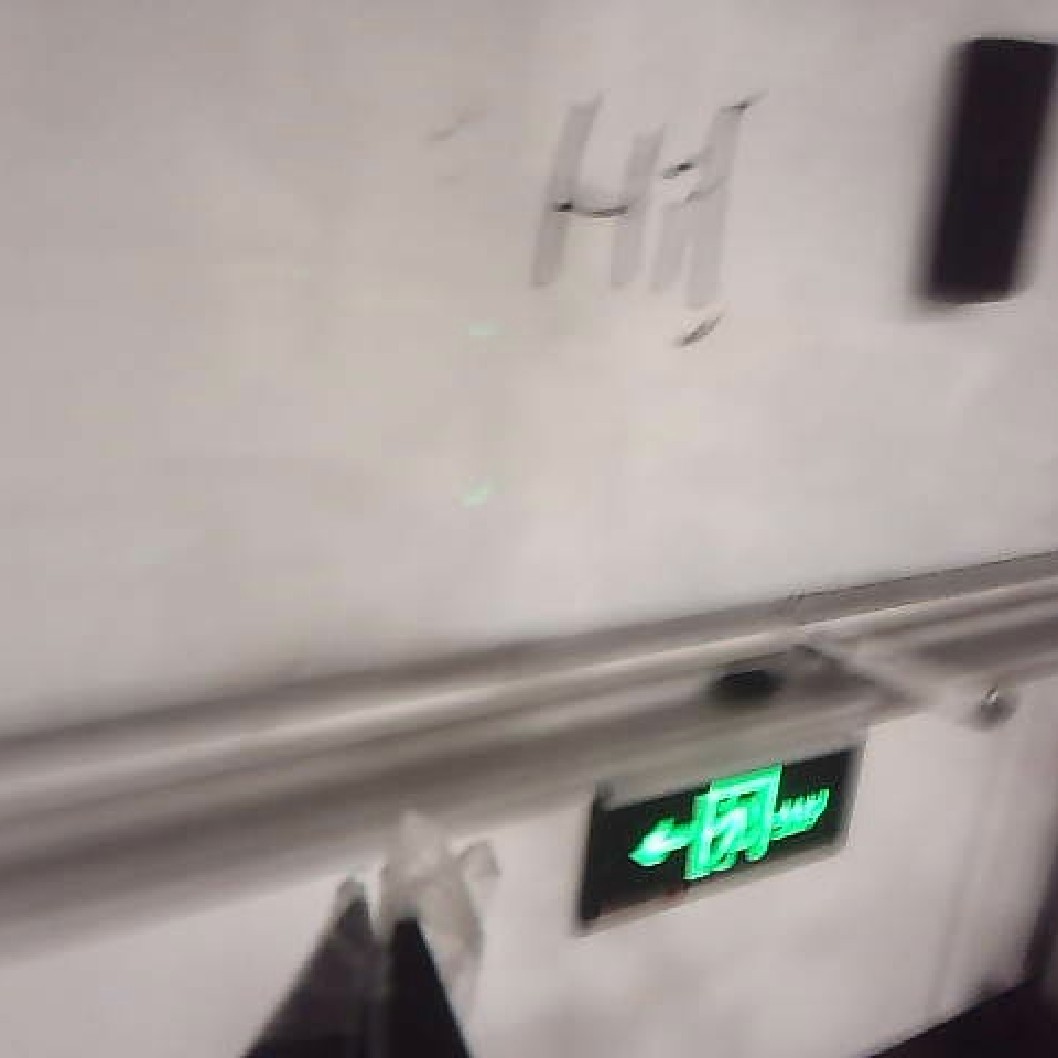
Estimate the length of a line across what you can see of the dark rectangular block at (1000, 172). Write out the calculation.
True span ≈ 4.3 cm
Opposite edges: (945, 163), (1034, 178)
Apparent span = sqrt((1034 - 945)^2 + (178 - 163)^2) = 90 px
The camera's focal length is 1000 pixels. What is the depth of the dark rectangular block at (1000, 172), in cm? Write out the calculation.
Distance = focal length * true span / apparent span = 1000 * 4.3 / 90 = 47.8 cm
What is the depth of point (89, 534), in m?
0.367
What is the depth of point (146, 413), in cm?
36.0
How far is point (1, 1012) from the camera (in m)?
0.406
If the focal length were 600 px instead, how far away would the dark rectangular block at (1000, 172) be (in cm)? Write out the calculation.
Distance = focal length * true span / apparent span = 600 * 4.3 / 90 = 28.7 cm
